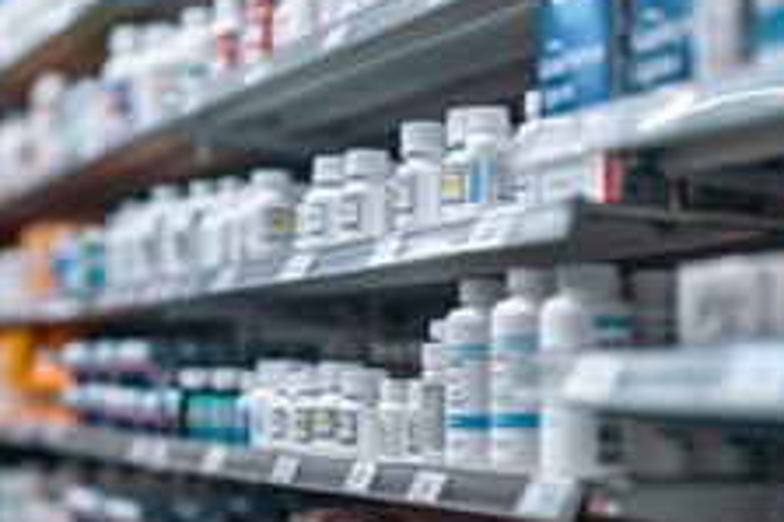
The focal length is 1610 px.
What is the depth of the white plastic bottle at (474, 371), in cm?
213.7
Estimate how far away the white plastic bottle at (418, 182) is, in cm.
240.2
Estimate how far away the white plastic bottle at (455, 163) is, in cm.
226.8
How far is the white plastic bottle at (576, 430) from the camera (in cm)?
186.3
